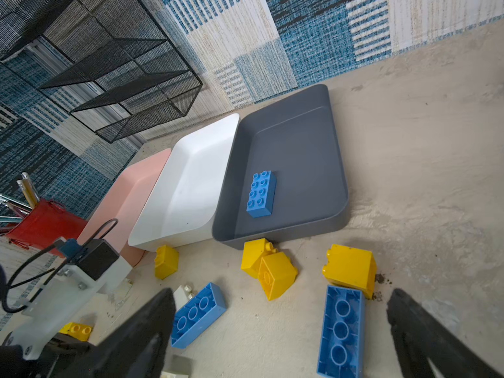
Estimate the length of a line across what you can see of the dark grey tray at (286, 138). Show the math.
Physical size ≈ 18.6 cm
Opposite edges: (224, 178), (340, 155)
Size in the image = √((340 − 224)² + (178 − 155)²) = 118 px
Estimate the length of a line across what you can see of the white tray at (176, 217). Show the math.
Physical size ≈ 28.0 cm
Opposite edges: (166, 243), (231, 114)
Size in the image = √((231 − 166)² + (243 − 114)²) = 144 px
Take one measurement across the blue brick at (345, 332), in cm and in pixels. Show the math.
Physical size ≈ 3.5 cm
Opposite edges: (322, 331), (363, 333)
Size in the image = √((363 − 322)² + (333 − 331)²) = 41 px
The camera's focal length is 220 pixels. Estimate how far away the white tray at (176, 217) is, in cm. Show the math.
Depth = focal length × physical size ÷ size in the image = 220 × 28.0 ÷ 144 = 42.8 cm
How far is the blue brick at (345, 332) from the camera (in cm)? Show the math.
Depth = focal length × physical size ÷ size in the image = 220 × 3.5 ÷ 41 = 18.8 cm
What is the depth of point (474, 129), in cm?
26.1
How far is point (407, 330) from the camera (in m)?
0.08
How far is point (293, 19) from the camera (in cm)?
44.5
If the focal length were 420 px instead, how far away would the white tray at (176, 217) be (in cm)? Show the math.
Depth = focal length × physical size ÷ size in the image = 420 × 28.0 ÷ 144 = 81.7 cm
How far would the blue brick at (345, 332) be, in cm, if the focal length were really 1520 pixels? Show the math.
Depth = focal length × physical size ÷ size in the image = 1520 × 3.5 ÷ 41 = 129.8 cm
